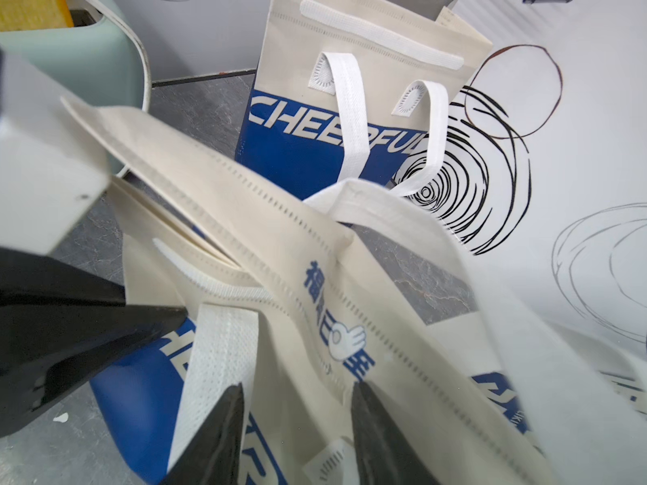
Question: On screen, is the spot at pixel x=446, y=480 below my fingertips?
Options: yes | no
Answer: yes

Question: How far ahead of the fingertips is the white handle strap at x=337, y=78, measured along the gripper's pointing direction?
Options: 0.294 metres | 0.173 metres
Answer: 0.173 metres

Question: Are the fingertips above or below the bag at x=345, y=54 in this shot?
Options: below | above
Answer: below

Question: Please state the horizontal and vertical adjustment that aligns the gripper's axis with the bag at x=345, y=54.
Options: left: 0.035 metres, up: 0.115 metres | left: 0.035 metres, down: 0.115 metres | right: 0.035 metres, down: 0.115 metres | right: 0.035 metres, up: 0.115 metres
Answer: right: 0.035 metres, up: 0.115 metres

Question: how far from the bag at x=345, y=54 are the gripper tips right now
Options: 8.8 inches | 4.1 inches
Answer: 8.8 inches

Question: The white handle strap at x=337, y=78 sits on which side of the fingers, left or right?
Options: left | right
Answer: right

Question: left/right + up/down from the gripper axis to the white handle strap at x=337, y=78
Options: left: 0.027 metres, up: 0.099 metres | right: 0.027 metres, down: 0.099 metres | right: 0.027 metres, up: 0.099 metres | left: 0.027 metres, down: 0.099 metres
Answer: right: 0.027 metres, up: 0.099 metres

